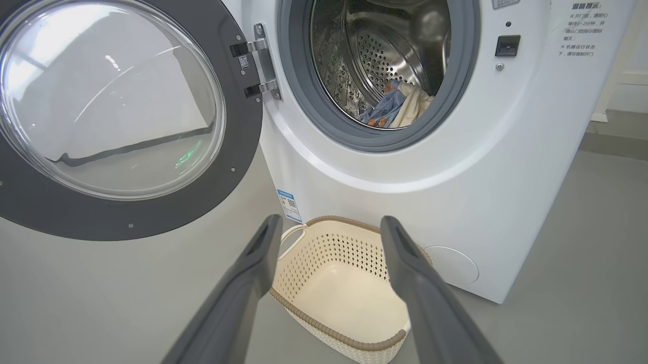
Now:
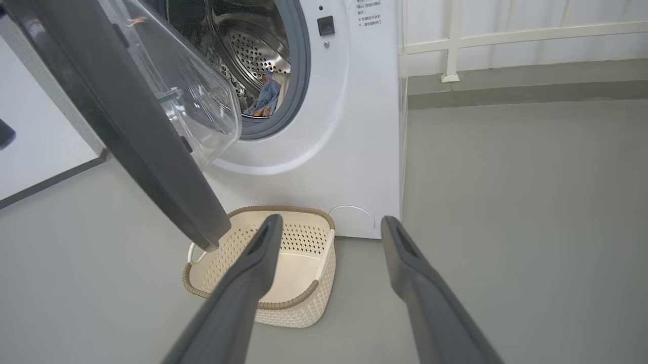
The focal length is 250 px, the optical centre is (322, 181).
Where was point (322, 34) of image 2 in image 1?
[498, 55]
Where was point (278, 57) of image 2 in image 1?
[402, 64]
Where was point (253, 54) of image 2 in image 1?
[376, 57]
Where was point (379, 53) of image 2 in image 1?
[575, 91]
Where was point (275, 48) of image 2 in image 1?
[404, 54]
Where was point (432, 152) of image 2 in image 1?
[559, 205]
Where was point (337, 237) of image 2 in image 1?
hidden
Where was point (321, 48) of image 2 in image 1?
[490, 70]
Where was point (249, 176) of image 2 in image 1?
[349, 186]
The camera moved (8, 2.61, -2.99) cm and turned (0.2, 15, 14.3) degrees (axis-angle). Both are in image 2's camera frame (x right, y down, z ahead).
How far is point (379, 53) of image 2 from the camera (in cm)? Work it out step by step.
In image 1: (575, 91)
Lens distortion: too large to triangulate
Depth ≈ 32.3 cm
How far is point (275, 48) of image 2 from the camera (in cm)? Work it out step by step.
In image 1: (404, 54)
Lens distortion: small
Corrected for the turn = (404, 54) rotated by (-0.2, -15, -14.3) degrees = (304, 51)
Parallax in x = 304 - 275 = 29 px
Pixels from centre = 304 - 322 = -18 px
Depth = (focal length × move right - pixels from centre × move ahead) / parallax = (250 × 8 - (-18) × (-2.99)) / 29 = (2000 - 53.82) / 29 = 1946.18 / 29 = 67.1 cm
